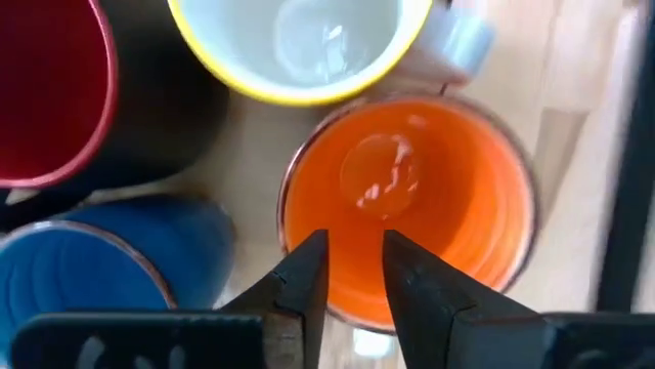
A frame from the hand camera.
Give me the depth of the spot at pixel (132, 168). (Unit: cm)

Approximately 13.8 cm.

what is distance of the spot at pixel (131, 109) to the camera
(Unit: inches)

The depth is 4.4 in.

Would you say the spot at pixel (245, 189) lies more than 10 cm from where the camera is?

Yes

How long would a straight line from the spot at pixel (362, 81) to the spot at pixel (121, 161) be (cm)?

It comes to 9.5 cm.

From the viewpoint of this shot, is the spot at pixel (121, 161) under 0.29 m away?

Yes

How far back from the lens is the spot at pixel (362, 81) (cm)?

Estimated at 10.0 cm.

